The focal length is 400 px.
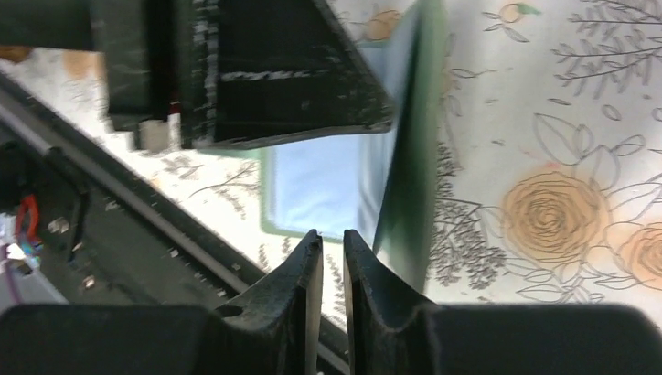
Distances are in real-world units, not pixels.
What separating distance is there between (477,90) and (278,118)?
0.310ft

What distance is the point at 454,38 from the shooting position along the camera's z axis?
0.18 metres

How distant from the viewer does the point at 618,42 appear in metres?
0.15

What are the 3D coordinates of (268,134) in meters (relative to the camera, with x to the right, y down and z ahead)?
(-0.021, -0.018, 0.134)

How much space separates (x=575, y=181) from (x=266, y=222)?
0.16 m

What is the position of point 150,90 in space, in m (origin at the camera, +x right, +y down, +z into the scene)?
(-0.046, -0.025, 0.100)

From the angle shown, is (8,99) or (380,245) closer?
(380,245)

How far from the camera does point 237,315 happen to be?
7.2cm

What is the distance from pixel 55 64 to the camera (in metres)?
0.34

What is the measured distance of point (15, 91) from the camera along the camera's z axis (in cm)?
37.2

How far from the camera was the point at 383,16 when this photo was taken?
0.634 feet

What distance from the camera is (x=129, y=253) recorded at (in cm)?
30.8

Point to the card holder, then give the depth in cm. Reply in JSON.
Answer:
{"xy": [318, 181], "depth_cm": 21.8}

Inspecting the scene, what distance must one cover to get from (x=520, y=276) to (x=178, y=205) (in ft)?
0.72

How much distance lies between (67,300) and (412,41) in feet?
1.20

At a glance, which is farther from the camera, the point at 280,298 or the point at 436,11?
the point at 436,11

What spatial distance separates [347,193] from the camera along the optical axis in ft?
0.66

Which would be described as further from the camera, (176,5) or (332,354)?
(332,354)
